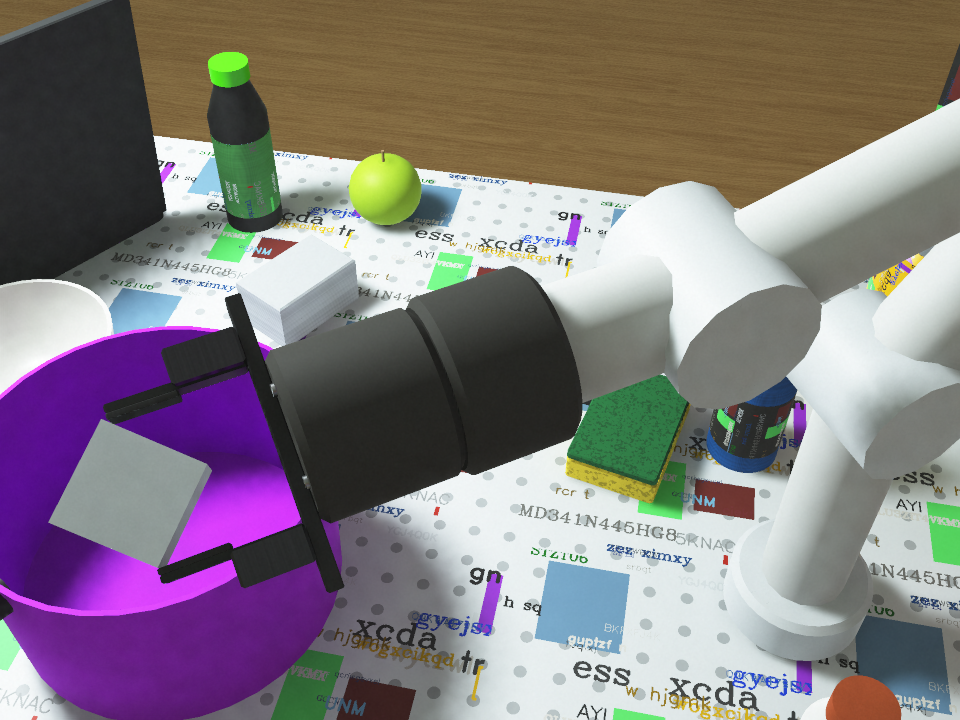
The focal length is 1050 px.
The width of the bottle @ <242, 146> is 4.5cm.
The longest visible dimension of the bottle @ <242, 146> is 15.0cm.
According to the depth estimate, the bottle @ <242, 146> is 82.7cm from the camera.
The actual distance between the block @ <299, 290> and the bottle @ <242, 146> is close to 13.8cm.
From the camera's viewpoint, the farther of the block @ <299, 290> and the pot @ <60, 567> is the block.
